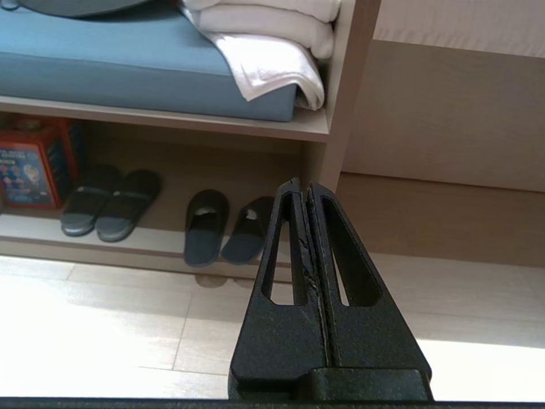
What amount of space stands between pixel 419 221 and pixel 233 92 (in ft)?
2.57

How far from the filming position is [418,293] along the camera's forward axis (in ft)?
3.13

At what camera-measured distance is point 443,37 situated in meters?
0.58

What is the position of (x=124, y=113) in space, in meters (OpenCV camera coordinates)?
(-0.277, -0.169, 0.680)

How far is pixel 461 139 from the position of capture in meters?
1.23

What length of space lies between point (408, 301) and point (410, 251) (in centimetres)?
18.3

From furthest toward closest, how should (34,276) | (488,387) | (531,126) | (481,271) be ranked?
(531,126)
(481,271)
(34,276)
(488,387)

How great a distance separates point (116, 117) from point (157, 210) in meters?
0.37

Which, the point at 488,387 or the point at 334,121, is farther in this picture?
the point at 488,387

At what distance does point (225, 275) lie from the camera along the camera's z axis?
0.94 m

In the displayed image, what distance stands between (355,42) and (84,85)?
48.7cm

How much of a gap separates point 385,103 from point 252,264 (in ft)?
2.22

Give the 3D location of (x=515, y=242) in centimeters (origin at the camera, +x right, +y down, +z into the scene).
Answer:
(76.6, 11.9, 113.2)

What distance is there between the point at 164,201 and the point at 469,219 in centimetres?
96.9

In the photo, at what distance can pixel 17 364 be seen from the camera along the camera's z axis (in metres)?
0.73

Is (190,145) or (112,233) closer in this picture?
(112,233)

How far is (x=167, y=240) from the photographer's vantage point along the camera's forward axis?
0.92 metres

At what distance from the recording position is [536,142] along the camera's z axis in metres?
1.22

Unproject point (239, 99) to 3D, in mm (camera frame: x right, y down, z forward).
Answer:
(-62, -193, 672)

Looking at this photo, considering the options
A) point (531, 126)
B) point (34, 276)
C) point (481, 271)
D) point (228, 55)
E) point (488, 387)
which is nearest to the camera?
point (228, 55)

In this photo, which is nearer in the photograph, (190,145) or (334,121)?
(334,121)

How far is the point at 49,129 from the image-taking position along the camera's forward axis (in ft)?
3.01

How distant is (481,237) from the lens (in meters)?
1.14
